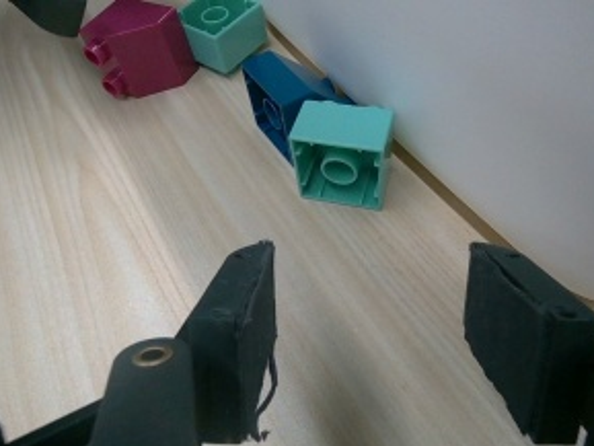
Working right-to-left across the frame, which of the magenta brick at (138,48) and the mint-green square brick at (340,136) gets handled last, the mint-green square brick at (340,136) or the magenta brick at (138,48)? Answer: The magenta brick.
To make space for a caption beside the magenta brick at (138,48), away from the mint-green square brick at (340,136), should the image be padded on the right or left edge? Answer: Left.
